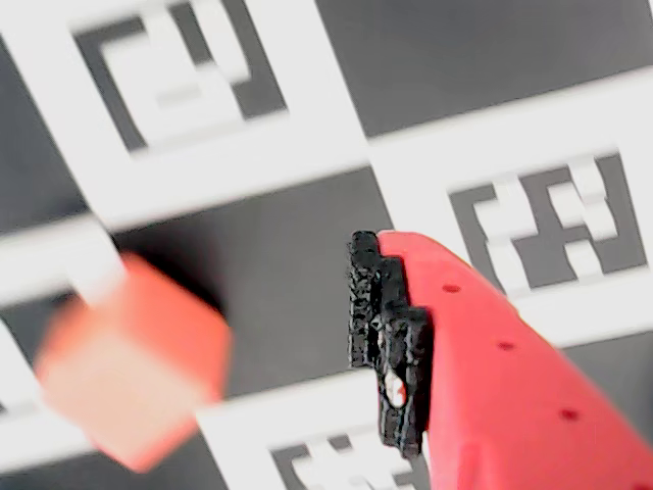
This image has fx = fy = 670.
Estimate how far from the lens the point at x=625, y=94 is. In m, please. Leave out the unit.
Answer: 0.137
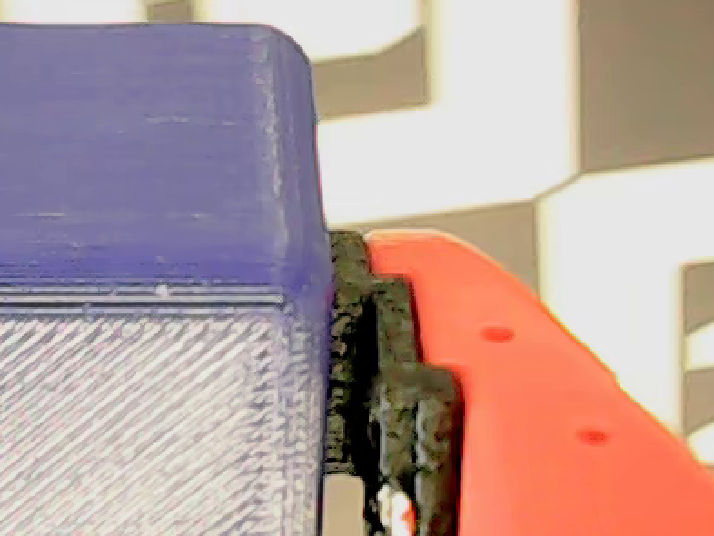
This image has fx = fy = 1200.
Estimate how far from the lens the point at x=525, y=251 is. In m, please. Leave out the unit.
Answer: 0.161
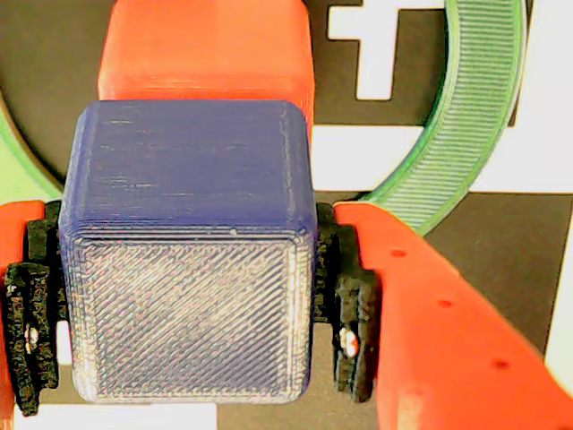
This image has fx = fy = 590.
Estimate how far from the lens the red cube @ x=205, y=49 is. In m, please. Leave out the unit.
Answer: 0.062
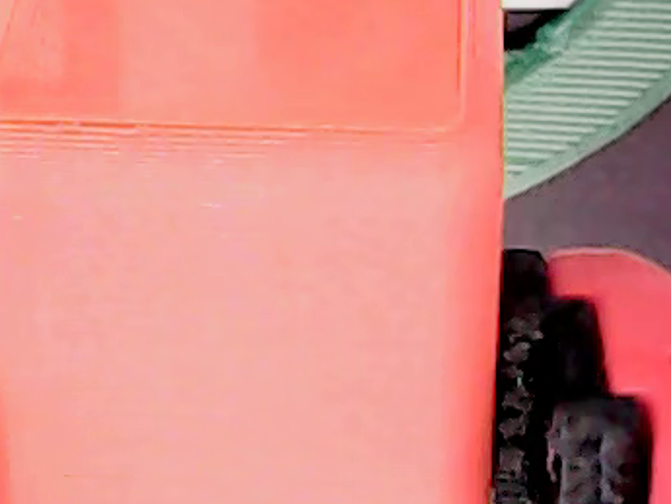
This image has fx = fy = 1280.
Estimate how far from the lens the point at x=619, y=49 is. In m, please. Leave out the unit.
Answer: 0.106
